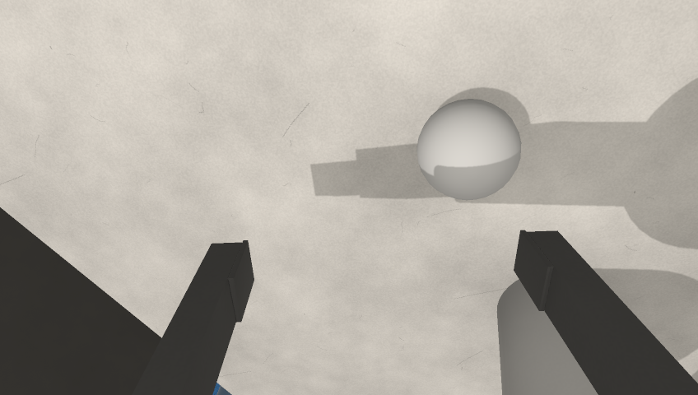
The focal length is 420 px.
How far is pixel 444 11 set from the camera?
13.5cm

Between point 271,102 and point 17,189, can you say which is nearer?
point 271,102

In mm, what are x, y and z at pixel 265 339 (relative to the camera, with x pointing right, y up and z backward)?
(-48, -82, -240)

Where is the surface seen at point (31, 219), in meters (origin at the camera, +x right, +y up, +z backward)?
(-0.157, -0.011, -0.206)

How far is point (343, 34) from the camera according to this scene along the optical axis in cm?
14.2

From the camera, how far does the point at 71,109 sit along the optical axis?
0.169 m

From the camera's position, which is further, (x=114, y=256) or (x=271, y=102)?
(x=114, y=256)

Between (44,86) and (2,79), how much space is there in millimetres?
17

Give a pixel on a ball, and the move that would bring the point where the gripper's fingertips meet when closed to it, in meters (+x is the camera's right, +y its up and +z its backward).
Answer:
(468, 149), offset (0.025, 0.032, 0.002)

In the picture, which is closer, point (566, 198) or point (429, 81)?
point (429, 81)

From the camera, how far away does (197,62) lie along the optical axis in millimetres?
153

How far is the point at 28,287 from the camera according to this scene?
1.555 feet

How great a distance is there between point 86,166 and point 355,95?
0.125 m

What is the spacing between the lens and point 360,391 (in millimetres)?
259

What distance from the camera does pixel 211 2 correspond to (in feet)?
0.461

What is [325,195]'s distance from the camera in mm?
180

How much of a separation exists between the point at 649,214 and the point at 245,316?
0.197 m

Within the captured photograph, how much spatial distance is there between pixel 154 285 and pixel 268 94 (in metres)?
0.132
